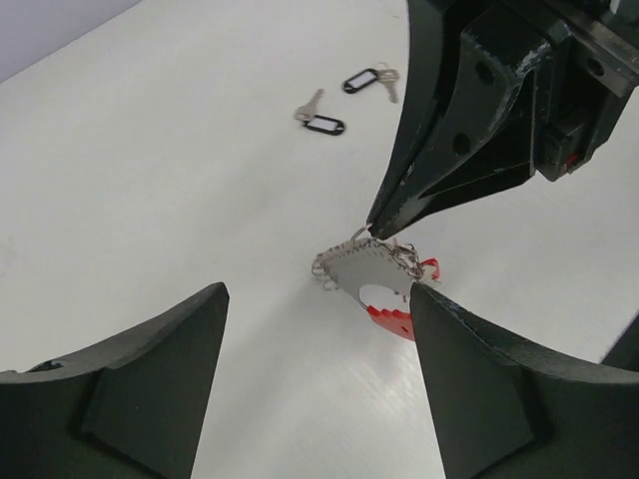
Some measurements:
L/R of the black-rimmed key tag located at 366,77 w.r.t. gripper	Right.
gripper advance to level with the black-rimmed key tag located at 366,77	0.366 m.
